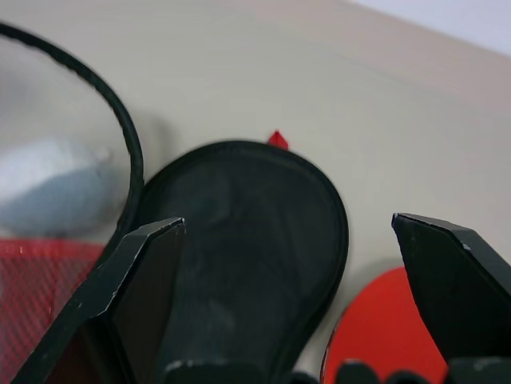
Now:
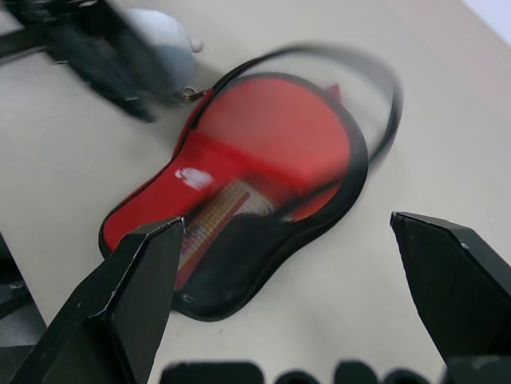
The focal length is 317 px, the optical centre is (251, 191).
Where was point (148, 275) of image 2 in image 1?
on the gripper
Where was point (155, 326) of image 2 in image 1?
on the gripper
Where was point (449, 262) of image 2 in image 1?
on the gripper
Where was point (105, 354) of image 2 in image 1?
on the gripper
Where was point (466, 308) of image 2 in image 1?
on the gripper
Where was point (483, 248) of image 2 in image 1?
on the gripper
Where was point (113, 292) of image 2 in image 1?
on the gripper
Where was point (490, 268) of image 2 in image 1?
on the gripper
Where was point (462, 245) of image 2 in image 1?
on the gripper
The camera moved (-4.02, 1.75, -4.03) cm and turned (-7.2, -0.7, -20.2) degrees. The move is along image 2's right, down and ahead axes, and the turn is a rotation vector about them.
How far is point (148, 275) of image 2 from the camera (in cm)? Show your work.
Same point in image 1: it moves with the camera, so can't triangulate
Depth by eye ≈ 7.3 cm
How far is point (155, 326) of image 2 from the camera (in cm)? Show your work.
Same point in image 1: it moves with the camera, so can't triangulate
Depth by eye ≈ 7.6 cm
